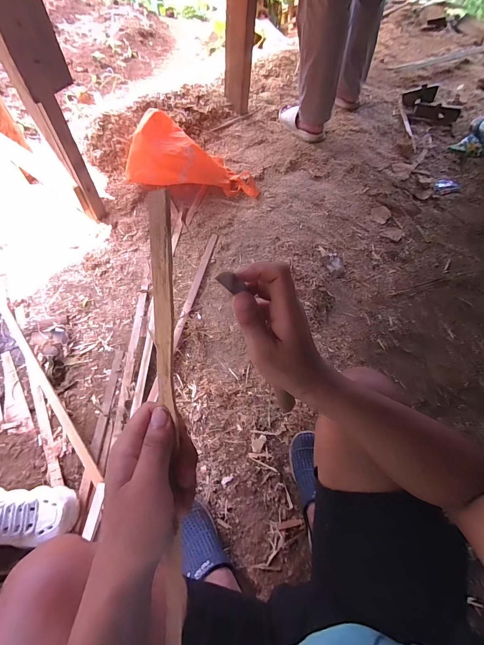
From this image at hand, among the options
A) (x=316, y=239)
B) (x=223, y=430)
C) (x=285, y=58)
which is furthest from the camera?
(x=285, y=58)

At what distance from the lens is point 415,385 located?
84.4cm

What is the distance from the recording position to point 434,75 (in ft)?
5.440

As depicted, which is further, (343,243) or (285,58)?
(285,58)

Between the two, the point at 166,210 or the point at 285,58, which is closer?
the point at 166,210

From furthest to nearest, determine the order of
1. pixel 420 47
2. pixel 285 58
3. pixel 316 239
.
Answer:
1. pixel 420 47
2. pixel 285 58
3. pixel 316 239

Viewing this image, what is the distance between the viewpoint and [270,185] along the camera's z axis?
4.013ft

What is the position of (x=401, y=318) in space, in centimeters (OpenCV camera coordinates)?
(50.8, -1.3, 93.5)

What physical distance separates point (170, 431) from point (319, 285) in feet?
2.706

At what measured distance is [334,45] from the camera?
42.16 inches

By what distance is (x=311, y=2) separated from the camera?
1.009 meters

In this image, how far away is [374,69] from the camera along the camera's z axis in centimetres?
165.6

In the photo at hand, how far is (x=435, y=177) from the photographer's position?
4.103 feet

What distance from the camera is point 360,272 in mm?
1029

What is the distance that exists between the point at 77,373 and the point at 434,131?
1.833 m

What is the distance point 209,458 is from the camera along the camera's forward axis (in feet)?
2.330

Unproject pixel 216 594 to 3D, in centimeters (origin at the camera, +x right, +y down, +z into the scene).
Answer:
(-3.1, 33.4, 36.0)

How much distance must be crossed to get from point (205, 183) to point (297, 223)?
0.382 meters

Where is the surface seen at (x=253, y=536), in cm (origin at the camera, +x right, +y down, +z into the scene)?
(2.5, 46.6, 63.9)

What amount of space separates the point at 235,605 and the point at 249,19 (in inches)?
66.71

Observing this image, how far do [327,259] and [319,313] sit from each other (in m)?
0.228

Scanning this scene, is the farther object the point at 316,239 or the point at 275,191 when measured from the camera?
the point at 275,191

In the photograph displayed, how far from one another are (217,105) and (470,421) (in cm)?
158.4
